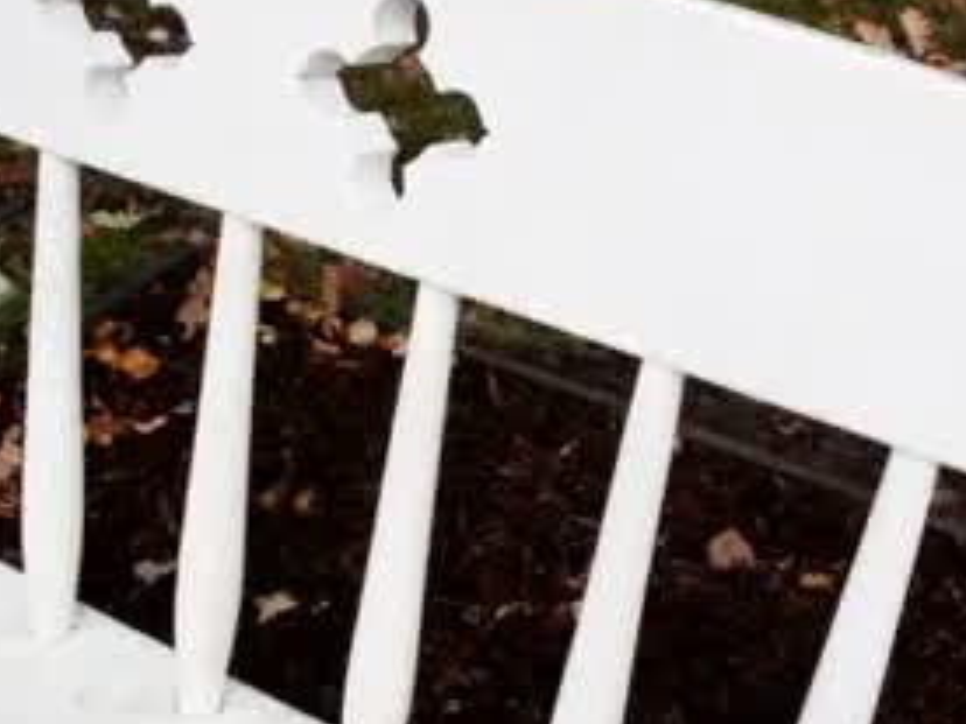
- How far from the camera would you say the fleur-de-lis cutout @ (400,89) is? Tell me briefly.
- The depth of the fleur-de-lis cutout @ (400,89) is 1148 millimetres.
